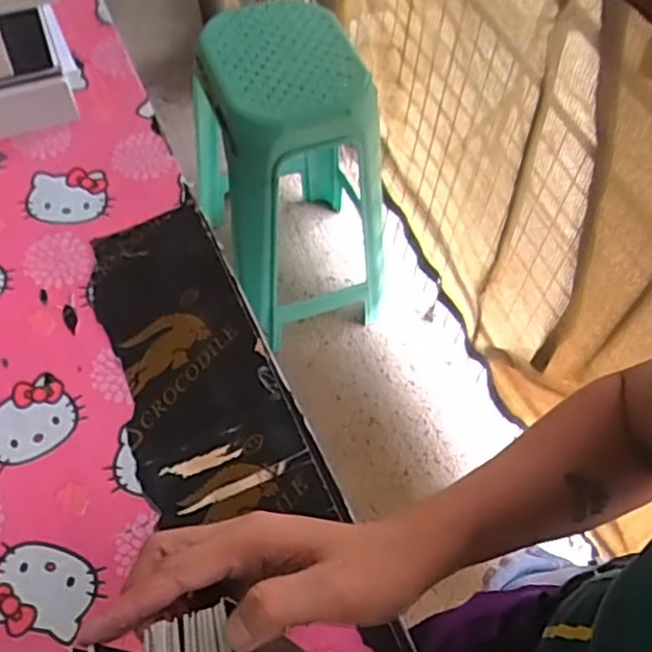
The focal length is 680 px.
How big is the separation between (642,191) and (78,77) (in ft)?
2.453

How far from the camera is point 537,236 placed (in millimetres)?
1259

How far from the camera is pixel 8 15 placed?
761mm

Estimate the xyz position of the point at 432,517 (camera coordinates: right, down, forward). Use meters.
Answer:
(0.053, 0.096, 0.323)

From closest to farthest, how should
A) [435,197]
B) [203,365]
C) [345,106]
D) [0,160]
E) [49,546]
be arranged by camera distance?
[49,546] < [203,365] < [0,160] < [345,106] < [435,197]

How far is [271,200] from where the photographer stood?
139.9 centimetres

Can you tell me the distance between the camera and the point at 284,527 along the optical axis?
29.1 cm

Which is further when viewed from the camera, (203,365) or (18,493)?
(203,365)

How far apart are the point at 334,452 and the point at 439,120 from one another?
2.530 ft

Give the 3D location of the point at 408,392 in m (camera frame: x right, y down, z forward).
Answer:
(0.206, 0.172, 1.675)

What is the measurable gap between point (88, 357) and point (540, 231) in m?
0.886

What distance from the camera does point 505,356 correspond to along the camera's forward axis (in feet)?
4.729

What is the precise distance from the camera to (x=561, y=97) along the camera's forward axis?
43.33 inches

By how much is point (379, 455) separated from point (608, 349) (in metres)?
0.620

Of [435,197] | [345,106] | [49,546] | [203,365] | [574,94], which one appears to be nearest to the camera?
[49,546]

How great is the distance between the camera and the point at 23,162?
77.5cm

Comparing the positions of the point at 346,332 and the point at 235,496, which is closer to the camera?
the point at 235,496

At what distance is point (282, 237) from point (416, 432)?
2.231ft

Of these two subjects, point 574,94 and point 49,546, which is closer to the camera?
point 49,546

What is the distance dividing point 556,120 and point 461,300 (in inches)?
21.81

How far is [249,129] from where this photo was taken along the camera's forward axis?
1.288 metres

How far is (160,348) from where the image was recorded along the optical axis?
2.103 feet

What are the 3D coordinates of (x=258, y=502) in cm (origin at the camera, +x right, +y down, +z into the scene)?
(-5.7, 15.0, 55.7)
